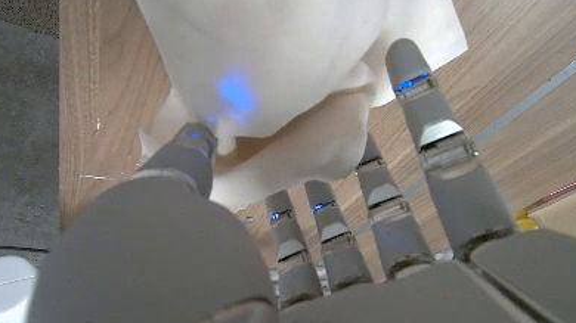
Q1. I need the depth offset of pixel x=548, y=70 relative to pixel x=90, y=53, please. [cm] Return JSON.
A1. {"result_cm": 10.4}

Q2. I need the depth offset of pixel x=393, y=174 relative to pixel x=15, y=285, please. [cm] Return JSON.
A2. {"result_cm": 17.4}

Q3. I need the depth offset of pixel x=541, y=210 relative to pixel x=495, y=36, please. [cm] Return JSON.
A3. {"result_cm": 33.3}

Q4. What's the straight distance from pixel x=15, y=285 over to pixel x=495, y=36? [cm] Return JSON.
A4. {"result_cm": 51.8}

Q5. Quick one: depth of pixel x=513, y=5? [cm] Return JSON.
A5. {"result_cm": 31.4}

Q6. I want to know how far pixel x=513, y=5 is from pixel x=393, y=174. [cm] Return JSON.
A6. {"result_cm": 21.9}

